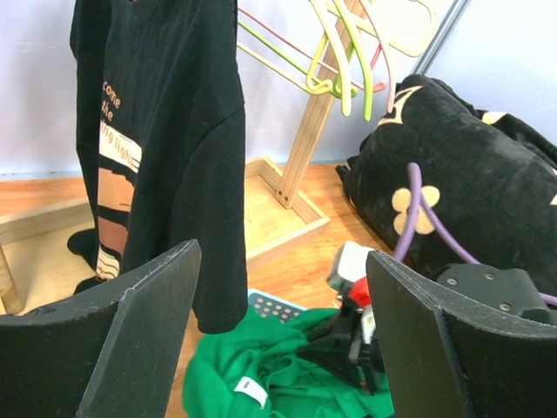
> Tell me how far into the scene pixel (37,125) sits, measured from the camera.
Roughly 59.1 cm from the viewpoint.
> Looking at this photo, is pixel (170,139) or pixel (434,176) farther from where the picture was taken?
Pixel (434,176) is further away.
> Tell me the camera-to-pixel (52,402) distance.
About 6.2 cm from the camera.
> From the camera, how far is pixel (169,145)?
The depth is 24.2 cm.
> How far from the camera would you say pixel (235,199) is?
Depth: 23.7 cm.
